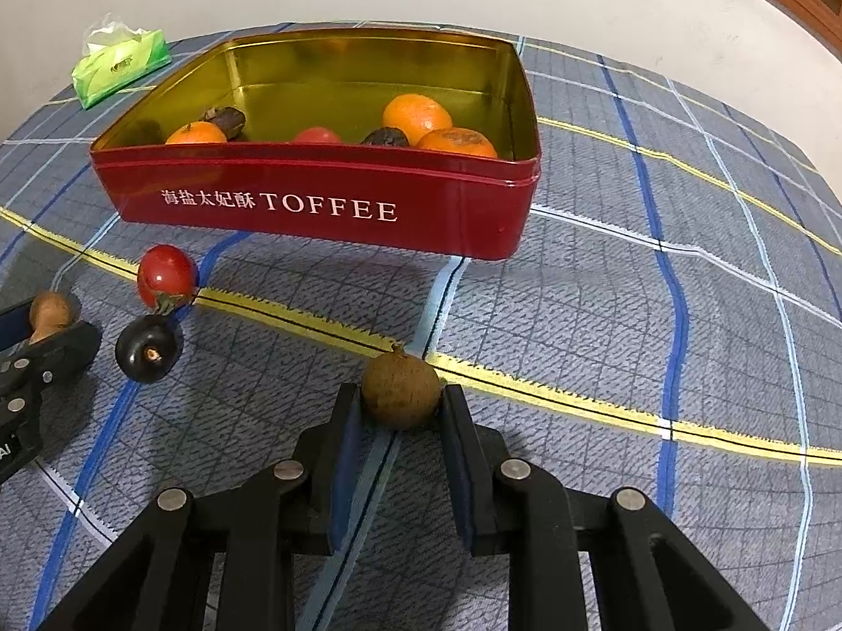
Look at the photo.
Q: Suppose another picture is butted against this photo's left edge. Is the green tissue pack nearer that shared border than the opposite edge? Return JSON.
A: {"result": "yes"}
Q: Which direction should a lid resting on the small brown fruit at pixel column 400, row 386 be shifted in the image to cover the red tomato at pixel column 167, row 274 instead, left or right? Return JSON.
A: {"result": "left"}
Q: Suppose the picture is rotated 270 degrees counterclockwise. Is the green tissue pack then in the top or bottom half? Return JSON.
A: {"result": "top"}
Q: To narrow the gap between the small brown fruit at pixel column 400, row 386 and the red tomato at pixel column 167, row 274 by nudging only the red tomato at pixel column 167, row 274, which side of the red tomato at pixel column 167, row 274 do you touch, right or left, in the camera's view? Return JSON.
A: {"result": "left"}
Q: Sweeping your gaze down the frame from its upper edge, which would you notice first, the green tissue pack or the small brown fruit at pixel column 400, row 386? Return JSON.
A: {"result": "the green tissue pack"}
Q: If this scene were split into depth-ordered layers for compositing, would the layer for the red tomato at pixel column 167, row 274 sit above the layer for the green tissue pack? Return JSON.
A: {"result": "yes"}
